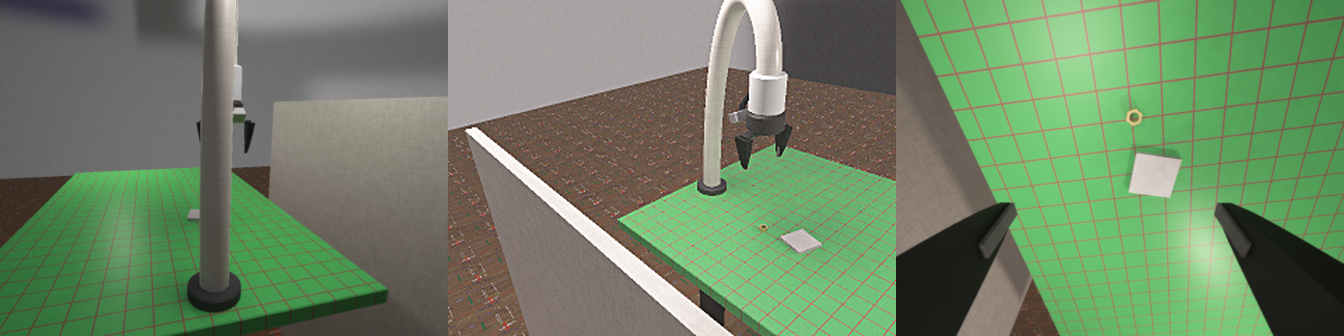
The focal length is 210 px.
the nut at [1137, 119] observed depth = 0.271 m.
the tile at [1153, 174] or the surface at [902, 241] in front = The tile at [1153, 174].
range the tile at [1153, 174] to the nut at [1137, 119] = 0.086 m.
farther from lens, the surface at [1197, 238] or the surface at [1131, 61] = The surface at [1197, 238].
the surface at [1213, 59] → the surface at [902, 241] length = 0.668 m.
